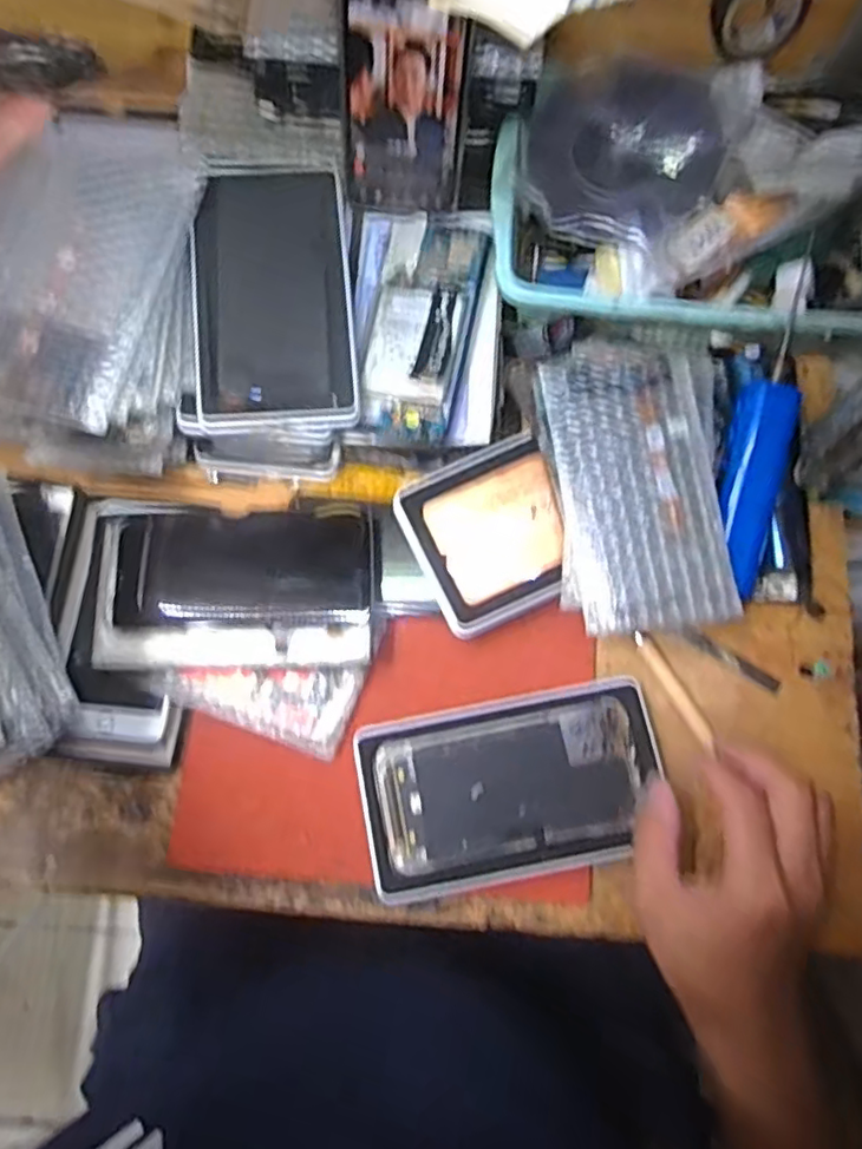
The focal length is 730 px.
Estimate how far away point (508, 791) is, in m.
0.445
